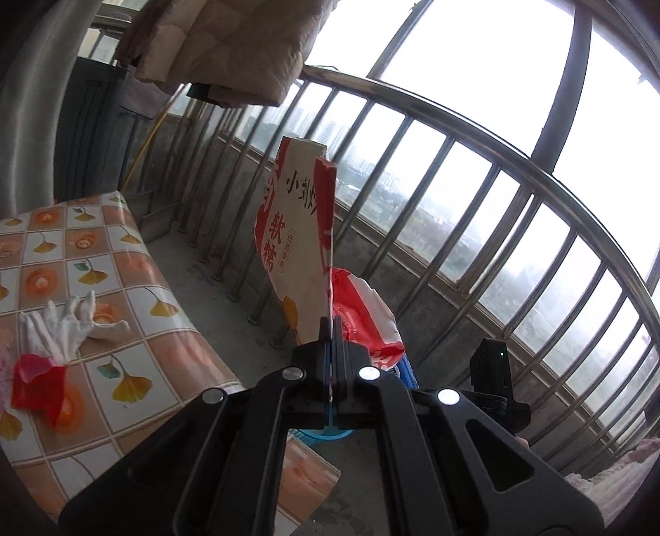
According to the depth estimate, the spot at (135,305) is 27cm from the camera.
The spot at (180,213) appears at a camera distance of 142cm.
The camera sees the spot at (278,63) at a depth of 53cm.
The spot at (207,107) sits 123cm from the camera.
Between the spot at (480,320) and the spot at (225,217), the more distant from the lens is the spot at (225,217).
